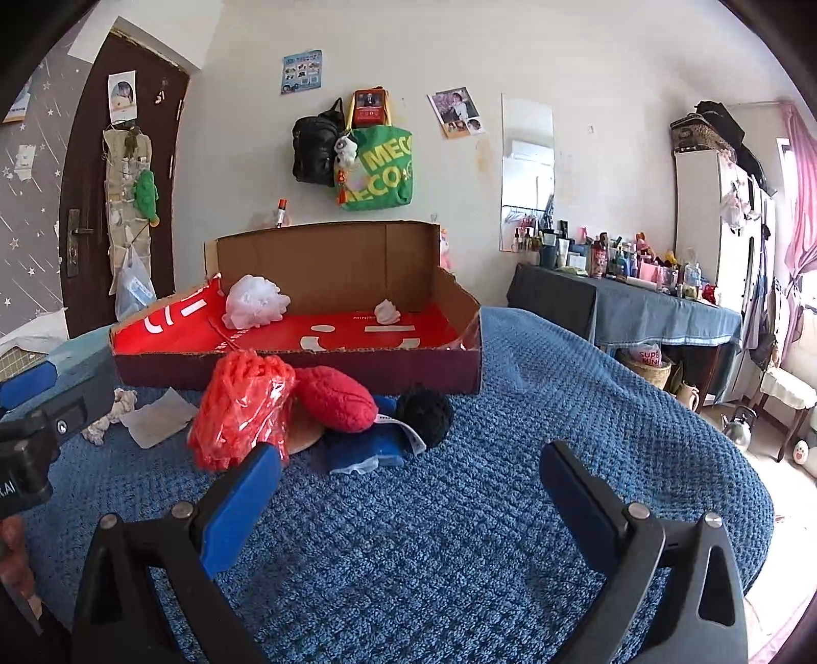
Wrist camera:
Verify: width of the black yarn ball located at (427, 411) > 7 cm? (yes/no)

No.

What's the depth to the blue cloth located at (447, 556)? Answer in cm.

~11.1 cm.

Does the black yarn ball located at (427, 411) or the brown cardboard box located at (336, 270) sit farther from the camera?

The brown cardboard box.

